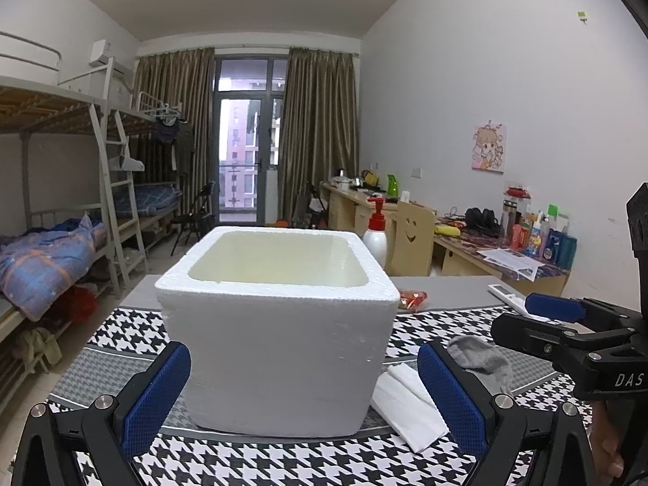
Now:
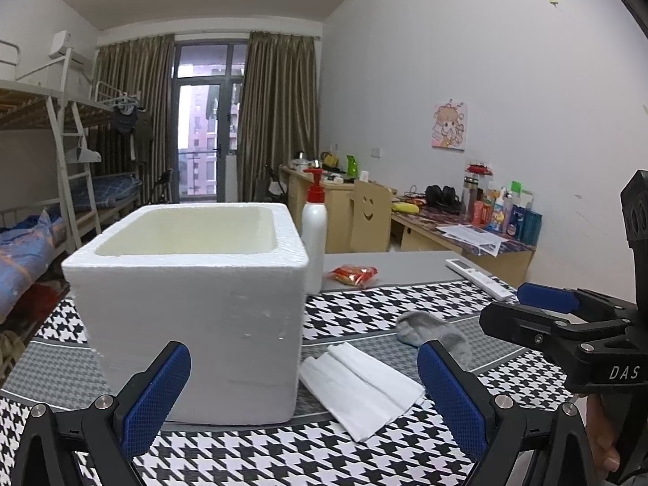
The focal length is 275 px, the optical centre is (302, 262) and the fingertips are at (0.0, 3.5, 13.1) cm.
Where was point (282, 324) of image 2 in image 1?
[371, 349]
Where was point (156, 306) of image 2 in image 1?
[259, 332]
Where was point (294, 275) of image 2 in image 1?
[389, 308]
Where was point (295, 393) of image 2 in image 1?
[366, 410]
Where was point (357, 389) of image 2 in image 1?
[415, 406]
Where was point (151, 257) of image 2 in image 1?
[254, 286]
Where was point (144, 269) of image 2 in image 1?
[252, 298]
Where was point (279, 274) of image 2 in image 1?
[378, 307]
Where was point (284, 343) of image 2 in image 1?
[369, 365]
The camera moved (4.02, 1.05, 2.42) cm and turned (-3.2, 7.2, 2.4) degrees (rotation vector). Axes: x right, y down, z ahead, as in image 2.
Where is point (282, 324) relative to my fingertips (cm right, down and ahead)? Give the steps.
Match in image 1: (371, 349)
Lens distortion: too large to triangulate
Depth ≈ 16.7 cm
Right of the camera = (x − centre x) × depth ÷ focal length = (282 − 302) × 16.7 ÷ 275 = -1.2 cm
Down from the camera = (y − centre y) × depth ÷ focal length = (324 − 262) × 16.7 ÷ 275 = 3.8 cm
Offset = (right, down, depth) − fingertips = (-1.2, 3.8, 16.7) − (0.0, 3.5, 13.1) = (-1.2, 0.3, 3.6) cm
Between the fingers? no
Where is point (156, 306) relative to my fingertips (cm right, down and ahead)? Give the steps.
Match in image 1: (259, 332)
Lens distortion: too large to triangulate
Depth ≈ 15.0 cm
Right of the camera ≈ -8.9 cm
Down from the camera ≈ 2.7 cm
Offset = (right, down, depth) − fingertips = (-8.9, 2.7, 15.0) − (0.0, 3.5, 13.1) = (-8.9, -0.8, 1.9) cm
Between the fingers? no
